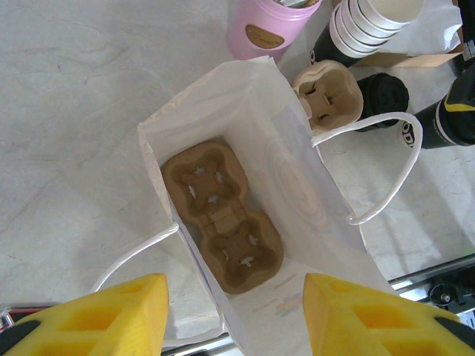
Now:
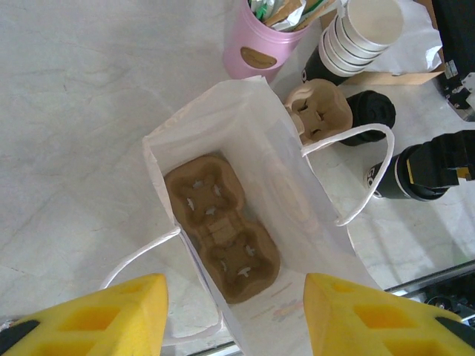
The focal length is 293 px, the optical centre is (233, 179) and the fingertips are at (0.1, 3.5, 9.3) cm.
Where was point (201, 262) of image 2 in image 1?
[201, 256]
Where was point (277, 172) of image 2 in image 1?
[284, 161]
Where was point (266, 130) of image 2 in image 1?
[272, 117]
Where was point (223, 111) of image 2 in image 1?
[226, 95]
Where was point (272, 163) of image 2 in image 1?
[278, 152]
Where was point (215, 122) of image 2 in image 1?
[217, 107]
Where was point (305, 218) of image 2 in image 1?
[312, 210]
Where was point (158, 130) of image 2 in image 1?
[154, 117]
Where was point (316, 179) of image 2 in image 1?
[327, 171]
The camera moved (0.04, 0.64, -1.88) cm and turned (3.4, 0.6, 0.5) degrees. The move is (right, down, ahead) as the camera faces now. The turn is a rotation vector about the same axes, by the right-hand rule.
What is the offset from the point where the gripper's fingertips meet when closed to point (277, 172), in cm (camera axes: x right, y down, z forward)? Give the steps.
In image 1: (284, 161)
Lens distortion: small
With the camera's turn undone = (284, 161) rotated by (-3.4, -0.6, -0.5) degrees = (281, 178)
Shift in y = 178 - 172 = 6 px, too small to triangulate
Depth by eye ≈ 30.8 cm
Right of the camera = (x - centre x) × depth / focal length = (277 - 233) × 30.8 / 293 = 4.6 cm
Down from the camera = (y - centre y) × depth / focal length = (172 - 179) × 30.8 / 293 = -0.7 cm
From the fingertips = (right, down, depth) - fingertips = (4.6, -0.7, 30.8) - (0.1, 3.5, 9.3) = (4.5, -4.2, 21.5) cm
Would closing now pinch that exact spot? no
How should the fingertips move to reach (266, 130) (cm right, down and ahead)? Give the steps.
In image 1: (272, 117)
Lens distortion: small
With the camera's turn undone = (272, 117) rotated by (-3.4, -0.6, -0.5) degrees = (268, 135)
Shift in y = 135 - 130 = 5 px, too small to triangulate
Depth by eye ≈ 28.4 cm
Right of the camera = (x - centre x) × depth / focal length = (266 - 233) × 28.4 / 293 = 3.2 cm
Down from the camera = (y - centre y) × depth / focal length = (130 - 179) × 28.4 / 293 = -4.7 cm
From the fingertips = (right, down, depth) - fingertips = (3.2, -4.7, 28.4) - (0.1, 3.5, 9.3) = (3.1, -8.2, 19.1) cm
Would closing now pinch that exact spot? no
